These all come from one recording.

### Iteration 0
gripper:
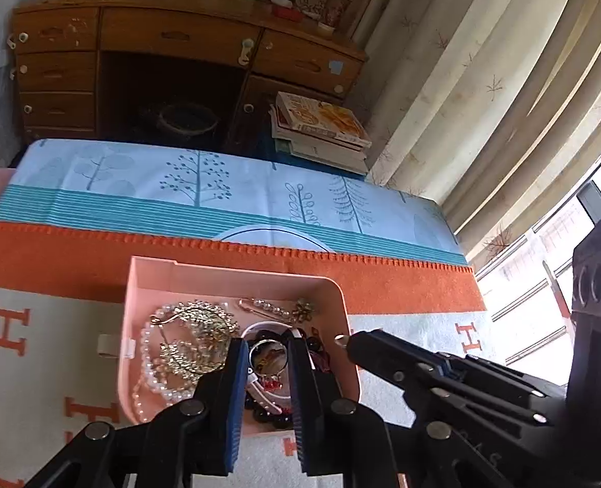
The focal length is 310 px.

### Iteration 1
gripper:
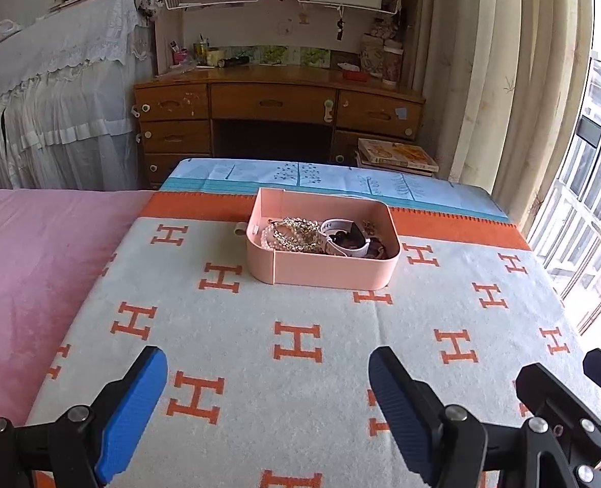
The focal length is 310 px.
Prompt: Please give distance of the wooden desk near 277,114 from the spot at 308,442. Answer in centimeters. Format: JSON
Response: {"result_cm": 116.3}

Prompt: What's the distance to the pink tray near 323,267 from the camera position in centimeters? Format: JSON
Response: {"result_cm": 33.9}

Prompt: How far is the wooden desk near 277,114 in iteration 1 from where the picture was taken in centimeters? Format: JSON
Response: {"result_cm": 116.4}

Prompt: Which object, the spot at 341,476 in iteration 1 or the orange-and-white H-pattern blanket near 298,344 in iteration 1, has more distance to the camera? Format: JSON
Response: {"result": "orange-and-white H-pattern blanket near 298,344 in iteration 1"}

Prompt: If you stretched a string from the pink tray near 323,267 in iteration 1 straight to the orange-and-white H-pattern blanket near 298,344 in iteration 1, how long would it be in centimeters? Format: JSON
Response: {"result_cm": 8.8}

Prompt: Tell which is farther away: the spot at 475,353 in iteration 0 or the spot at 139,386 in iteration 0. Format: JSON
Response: {"result": "spot at 475,353 in iteration 0"}

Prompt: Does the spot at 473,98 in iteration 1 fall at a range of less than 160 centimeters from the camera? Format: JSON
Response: {"result": true}

